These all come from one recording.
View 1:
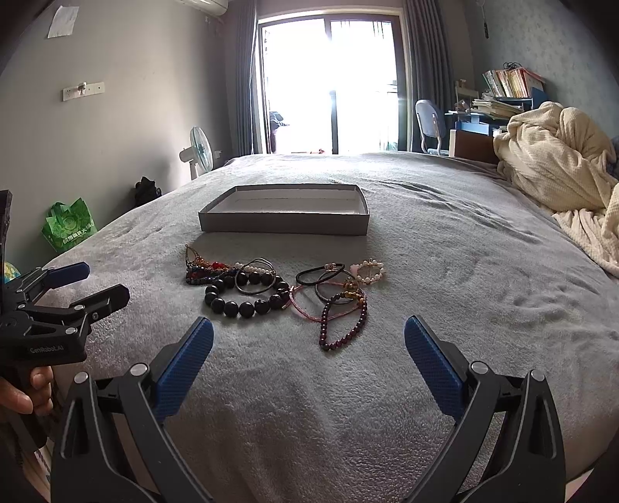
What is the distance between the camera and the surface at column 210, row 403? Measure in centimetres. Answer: Around 12.8 cm.
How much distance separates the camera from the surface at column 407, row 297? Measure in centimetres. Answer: Around 23.8 cm.
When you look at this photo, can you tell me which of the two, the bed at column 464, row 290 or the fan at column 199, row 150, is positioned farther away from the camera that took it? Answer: The fan.
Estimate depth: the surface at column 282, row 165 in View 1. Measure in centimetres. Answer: Around 95.8 cm.
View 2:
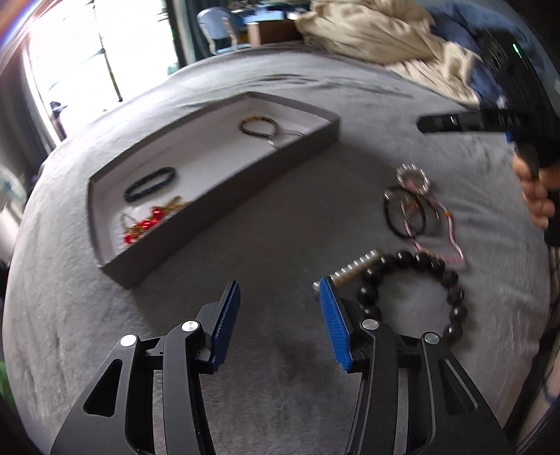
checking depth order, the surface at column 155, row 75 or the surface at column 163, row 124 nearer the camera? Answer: The surface at column 163, row 124.
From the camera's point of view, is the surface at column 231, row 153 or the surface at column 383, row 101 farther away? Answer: The surface at column 383, row 101.
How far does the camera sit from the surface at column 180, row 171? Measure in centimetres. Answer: Around 23.6 cm.
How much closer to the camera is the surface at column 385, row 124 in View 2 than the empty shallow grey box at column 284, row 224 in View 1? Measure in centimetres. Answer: 9.7 cm.
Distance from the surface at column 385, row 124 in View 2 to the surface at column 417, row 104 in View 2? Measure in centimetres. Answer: Around 24.2 cm.
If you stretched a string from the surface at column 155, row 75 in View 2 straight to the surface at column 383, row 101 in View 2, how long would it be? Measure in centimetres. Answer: Around 257.4 cm.
